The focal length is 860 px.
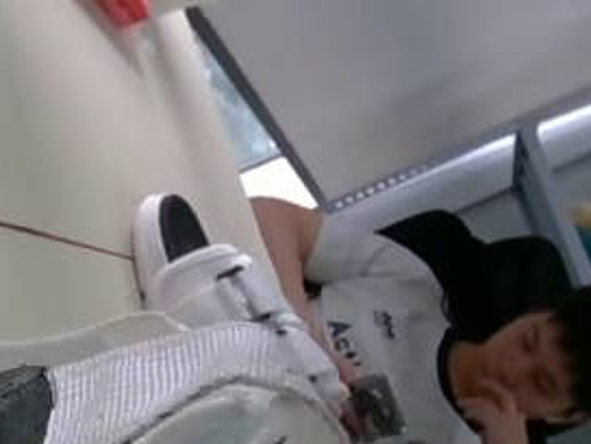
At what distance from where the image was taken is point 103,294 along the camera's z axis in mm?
390

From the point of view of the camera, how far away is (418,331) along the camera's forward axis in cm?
117.1

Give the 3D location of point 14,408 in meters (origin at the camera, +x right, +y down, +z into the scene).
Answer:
(-0.030, 0.019, 0.088)

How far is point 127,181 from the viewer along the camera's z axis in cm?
48.1

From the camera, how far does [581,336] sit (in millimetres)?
1064

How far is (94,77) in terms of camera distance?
1.632 feet

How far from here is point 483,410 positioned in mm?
1083

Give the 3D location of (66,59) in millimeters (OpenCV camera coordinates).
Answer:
(-122, -85, 463)

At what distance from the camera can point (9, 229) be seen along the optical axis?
326 millimetres

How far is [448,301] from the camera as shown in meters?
1.228

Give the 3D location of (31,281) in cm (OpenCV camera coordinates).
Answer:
(-10.1, 2.3, 32.4)

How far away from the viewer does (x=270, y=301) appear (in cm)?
43.9
